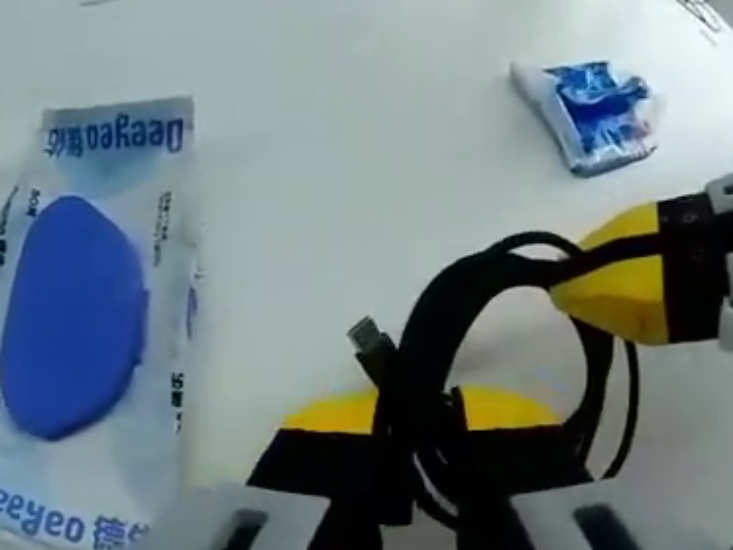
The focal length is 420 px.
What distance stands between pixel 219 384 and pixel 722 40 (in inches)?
52.58

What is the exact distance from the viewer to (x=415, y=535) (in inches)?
5.91

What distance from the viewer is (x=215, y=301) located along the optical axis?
0.175 metres

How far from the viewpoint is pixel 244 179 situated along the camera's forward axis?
0.203 metres

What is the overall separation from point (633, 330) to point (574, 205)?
0.502 ft

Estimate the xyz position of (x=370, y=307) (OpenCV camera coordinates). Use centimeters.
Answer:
(0.2, 1.5, 19.0)

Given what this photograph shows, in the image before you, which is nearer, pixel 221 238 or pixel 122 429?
pixel 122 429

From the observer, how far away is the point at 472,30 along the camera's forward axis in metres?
0.310

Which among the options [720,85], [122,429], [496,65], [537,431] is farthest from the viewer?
[720,85]

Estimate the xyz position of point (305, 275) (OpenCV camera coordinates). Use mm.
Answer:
(-28, 1, 189)

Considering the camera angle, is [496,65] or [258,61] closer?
[258,61]

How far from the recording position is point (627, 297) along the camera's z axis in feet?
0.371

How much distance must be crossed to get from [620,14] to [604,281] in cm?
60.1

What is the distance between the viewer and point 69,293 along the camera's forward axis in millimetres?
149

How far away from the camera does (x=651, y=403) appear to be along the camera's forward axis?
0.637ft

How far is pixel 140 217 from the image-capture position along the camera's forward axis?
0.172 m

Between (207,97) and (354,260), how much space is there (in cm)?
13.5

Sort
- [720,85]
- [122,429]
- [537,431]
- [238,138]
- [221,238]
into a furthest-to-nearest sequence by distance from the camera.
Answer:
[720,85]
[238,138]
[221,238]
[122,429]
[537,431]

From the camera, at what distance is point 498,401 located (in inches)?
3.77

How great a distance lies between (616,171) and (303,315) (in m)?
0.256

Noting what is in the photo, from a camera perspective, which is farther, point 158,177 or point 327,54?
point 327,54

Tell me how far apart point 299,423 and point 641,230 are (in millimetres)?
131

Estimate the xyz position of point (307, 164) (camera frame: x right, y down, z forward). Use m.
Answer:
(-0.032, -0.058, 0.214)
